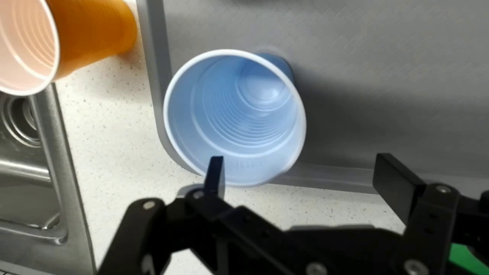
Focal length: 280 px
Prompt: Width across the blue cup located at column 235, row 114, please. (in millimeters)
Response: 91 millimeters

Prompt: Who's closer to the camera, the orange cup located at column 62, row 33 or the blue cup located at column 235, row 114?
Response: the orange cup

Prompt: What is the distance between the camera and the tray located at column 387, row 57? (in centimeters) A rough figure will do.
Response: 25 centimeters

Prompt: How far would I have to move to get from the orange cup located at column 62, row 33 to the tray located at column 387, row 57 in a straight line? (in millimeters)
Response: 256 millimeters

